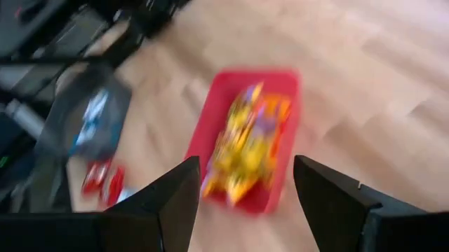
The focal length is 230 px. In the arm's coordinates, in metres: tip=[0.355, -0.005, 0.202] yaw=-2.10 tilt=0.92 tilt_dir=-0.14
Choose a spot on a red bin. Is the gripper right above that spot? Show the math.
Red bin: pixel (213, 120)
Going straight down, the gripper lands at: (313, 210)
Error right in the picture ≈ -0.118 m
Error up in the picture ≈ 0.130 m
Picture right, in the arm's axes = (cos(yaw), sin(yaw)) = (cos(-2.10), sin(-2.10)) = (-0.505, -0.863)
Picture up, in the arm's axes = (-sin(yaw), cos(yaw)) = (0.863, -0.505)
Move = error right · picture right + error up · picture up = -0.118 · (-0.505, -0.863) + 0.130 · (0.863, -0.505) = (0.172, 0.036) m
New position = tip + move = (0.355, -0.005) + (0.172, 0.036) = (0.527, 0.031) m
Length of the move = √(0.172² + 0.036²) = 0.176 m
Lined up (within 0.02 m)? 0.176 ≥ 0.02, so no
